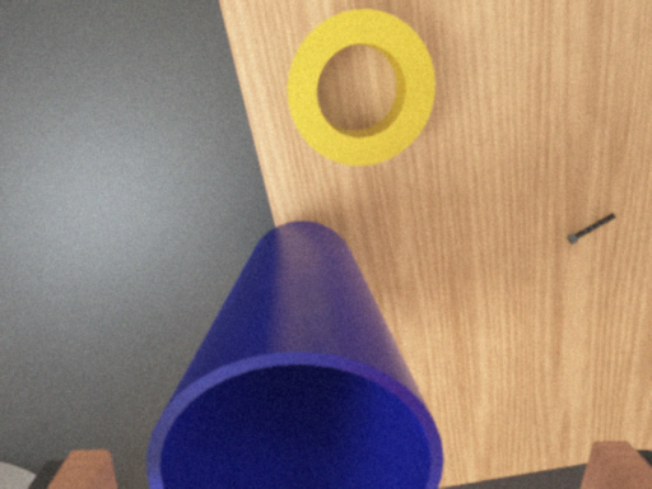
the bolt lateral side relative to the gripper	right
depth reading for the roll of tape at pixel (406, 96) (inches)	6.3
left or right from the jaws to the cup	left
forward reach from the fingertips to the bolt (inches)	4.3
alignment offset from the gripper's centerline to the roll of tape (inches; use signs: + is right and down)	(1.0, -3.0)
